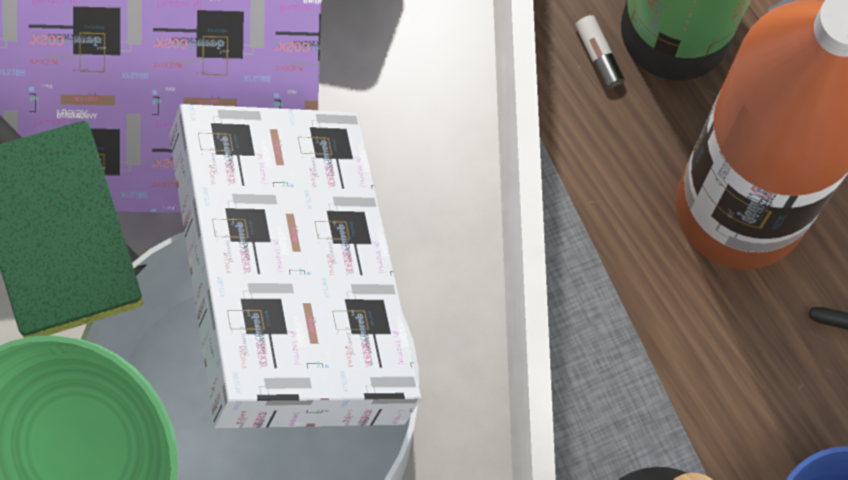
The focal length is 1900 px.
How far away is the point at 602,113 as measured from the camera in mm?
1270

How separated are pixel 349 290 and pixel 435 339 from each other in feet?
0.56

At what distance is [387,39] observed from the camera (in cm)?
128.0

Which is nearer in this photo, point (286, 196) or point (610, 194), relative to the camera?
point (286, 196)

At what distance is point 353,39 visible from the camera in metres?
1.28

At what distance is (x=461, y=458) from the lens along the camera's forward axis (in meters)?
1.20

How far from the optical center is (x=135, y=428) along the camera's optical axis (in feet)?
3.49

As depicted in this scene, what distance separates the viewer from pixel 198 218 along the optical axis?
105.7 cm

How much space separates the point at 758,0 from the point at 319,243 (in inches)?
42.93

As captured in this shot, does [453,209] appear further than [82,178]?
Yes

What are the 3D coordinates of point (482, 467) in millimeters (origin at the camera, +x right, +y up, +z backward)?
(37, -143, -1198)

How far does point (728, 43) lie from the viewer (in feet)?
4.09

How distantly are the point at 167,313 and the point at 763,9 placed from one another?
1.02m

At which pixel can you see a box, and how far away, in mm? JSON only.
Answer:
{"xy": [290, 269], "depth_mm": 1057}

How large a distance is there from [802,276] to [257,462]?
37.3cm

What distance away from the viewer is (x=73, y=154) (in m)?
1.09

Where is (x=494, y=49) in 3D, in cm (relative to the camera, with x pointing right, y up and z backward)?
(4.7, 12.8, -127.9)

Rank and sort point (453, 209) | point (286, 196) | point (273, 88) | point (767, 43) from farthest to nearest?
point (453, 209) → point (273, 88) → point (286, 196) → point (767, 43)
